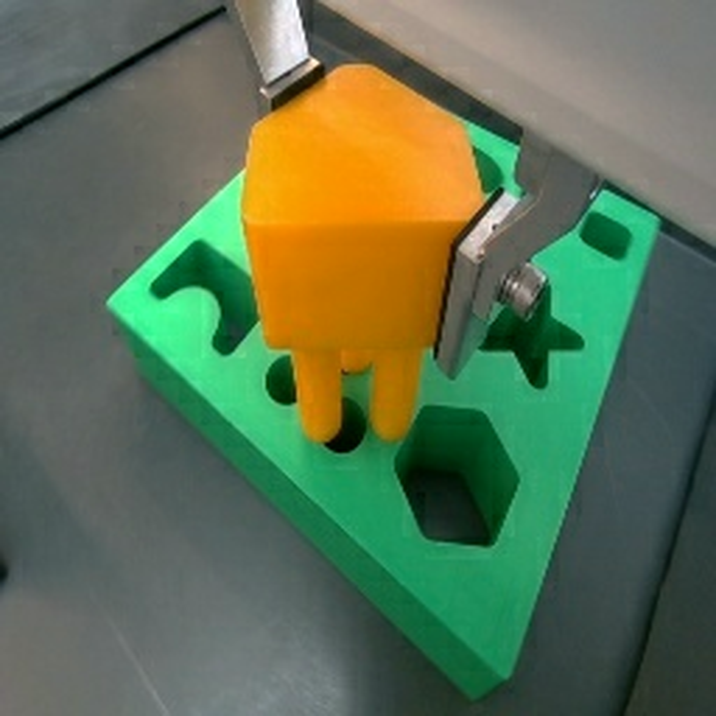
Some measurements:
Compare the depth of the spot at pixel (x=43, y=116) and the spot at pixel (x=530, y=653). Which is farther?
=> The spot at pixel (x=43, y=116).
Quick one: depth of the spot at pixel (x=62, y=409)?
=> 25.8cm.
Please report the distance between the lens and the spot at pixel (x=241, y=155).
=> 37.1cm.
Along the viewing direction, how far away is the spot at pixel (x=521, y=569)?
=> 16.9cm.
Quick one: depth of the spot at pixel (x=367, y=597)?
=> 20.9cm.
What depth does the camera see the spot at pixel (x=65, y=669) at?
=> 19.7cm.
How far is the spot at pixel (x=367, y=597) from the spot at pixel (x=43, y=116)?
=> 42.9cm.
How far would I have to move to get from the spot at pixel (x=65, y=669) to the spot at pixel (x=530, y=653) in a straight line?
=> 21.2cm.
